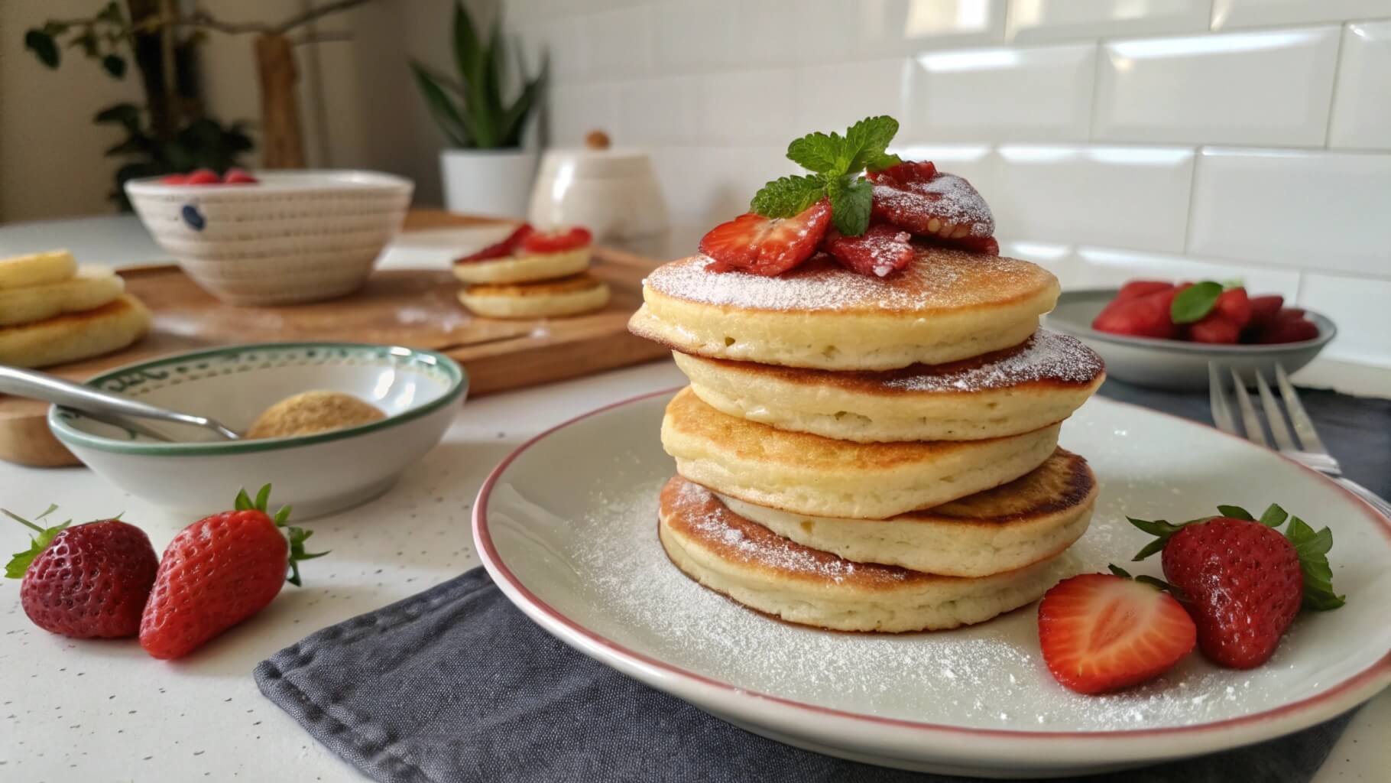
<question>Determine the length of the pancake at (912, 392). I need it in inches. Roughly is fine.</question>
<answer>about 4 in</answer>
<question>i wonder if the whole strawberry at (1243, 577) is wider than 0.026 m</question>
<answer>yep</answer>
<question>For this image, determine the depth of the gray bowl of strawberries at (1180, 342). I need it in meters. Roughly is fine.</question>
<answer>about 0.44 m</answer>
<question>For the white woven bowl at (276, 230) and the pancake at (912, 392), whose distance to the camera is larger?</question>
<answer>the white woven bowl</answer>
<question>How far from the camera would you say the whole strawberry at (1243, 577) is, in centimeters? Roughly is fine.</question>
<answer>about 25 cm</answer>
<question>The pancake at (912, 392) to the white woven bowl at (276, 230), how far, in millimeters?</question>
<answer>about 443 mm</answer>
